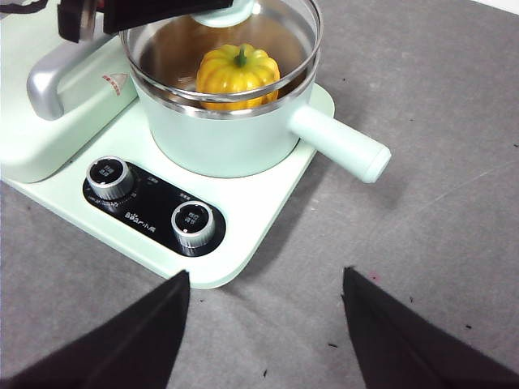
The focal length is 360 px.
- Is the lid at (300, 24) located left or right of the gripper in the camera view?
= right
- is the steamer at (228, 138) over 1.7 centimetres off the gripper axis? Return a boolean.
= true
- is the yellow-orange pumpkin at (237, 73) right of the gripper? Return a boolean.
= false
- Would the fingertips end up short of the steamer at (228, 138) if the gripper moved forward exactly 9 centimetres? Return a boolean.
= true
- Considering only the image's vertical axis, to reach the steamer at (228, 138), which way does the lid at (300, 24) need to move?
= down
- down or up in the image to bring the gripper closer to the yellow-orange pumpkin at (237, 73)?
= up
